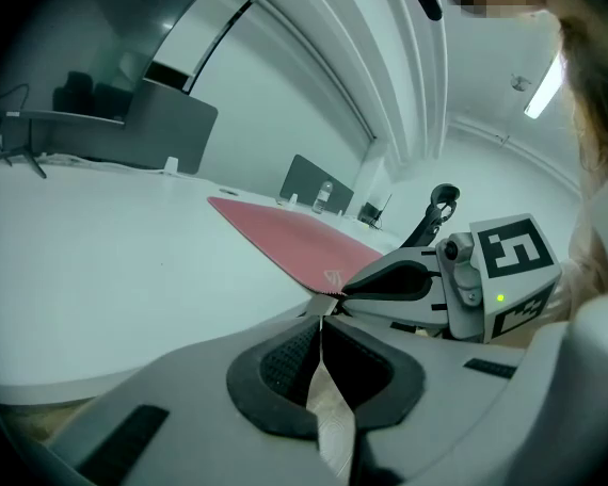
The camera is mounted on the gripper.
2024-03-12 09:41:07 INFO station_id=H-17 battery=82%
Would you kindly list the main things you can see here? White table, pink-red mat, bottle, grey divider panels, monitor, two grippers, black-and-white markers, ceiling light
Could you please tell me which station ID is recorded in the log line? The station ID recorded in the log line is H-17.
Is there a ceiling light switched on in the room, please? Yes, there is.
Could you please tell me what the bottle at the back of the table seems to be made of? Clear plastic
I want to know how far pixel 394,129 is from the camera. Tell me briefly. About 149.5 cm from the camera.
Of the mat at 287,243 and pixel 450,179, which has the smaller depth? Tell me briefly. The mat at 287,243 is closest.
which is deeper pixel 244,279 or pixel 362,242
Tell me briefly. Pixel 362,242 is further away.
